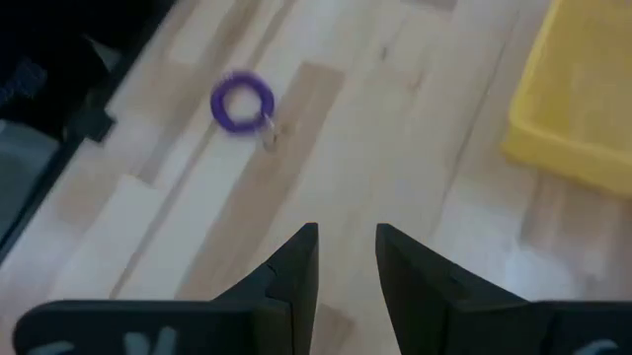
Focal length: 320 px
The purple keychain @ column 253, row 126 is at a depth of 23.5cm.
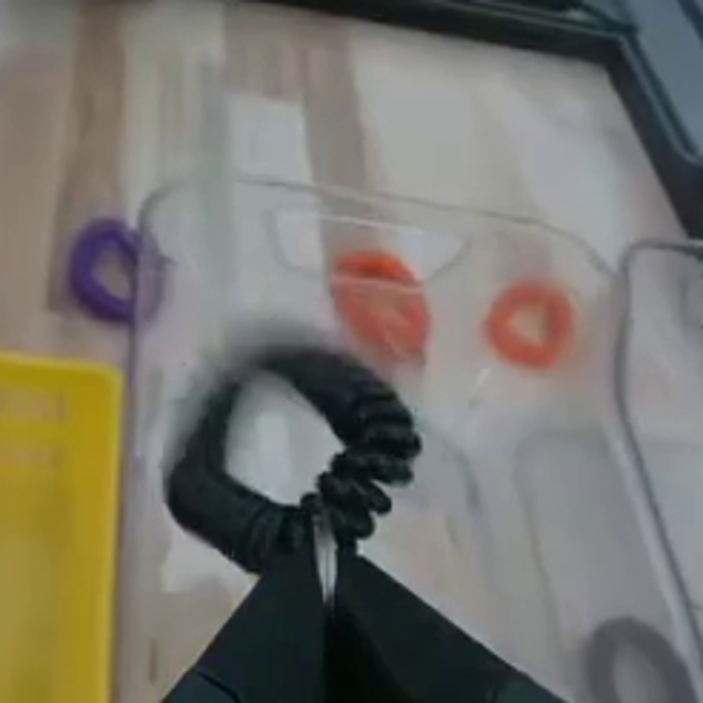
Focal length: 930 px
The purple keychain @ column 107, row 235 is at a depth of 43.2cm.
